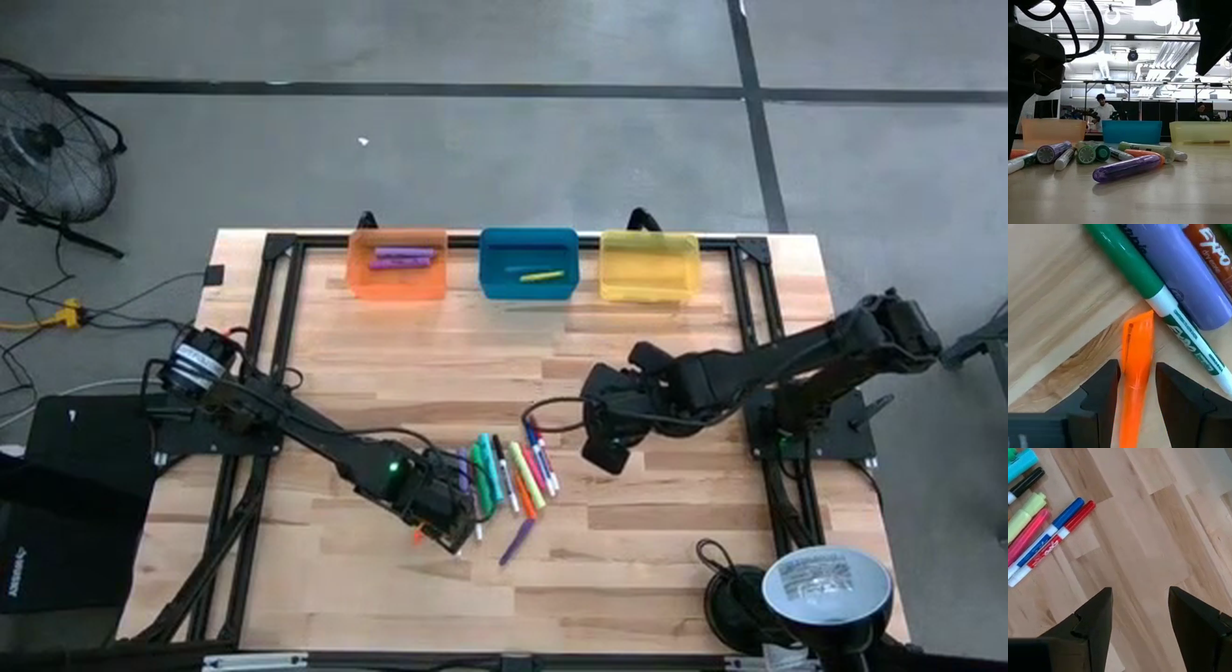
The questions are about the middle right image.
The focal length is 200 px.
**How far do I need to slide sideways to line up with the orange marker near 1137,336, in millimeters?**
3 to the left

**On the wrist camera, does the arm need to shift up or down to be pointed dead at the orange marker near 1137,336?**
up

